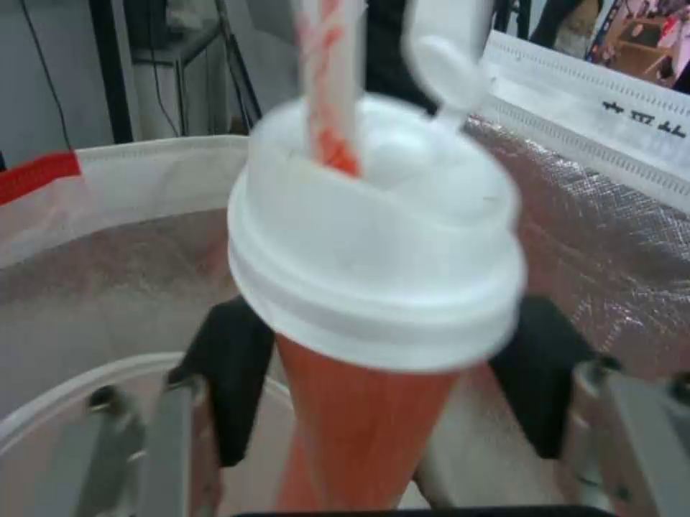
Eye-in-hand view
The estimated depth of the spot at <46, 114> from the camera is 0.697 m.
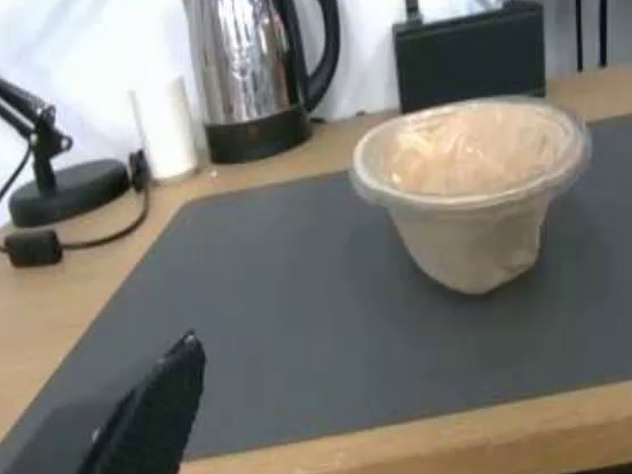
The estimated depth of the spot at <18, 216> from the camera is 0.710 m.
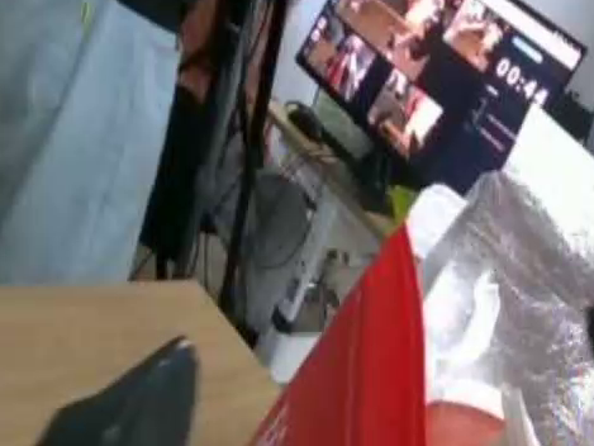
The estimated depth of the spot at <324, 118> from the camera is 1.548 m.
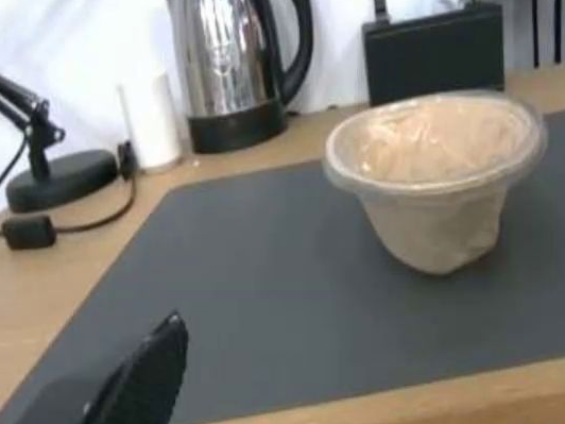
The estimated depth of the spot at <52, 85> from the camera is 0.928 m.
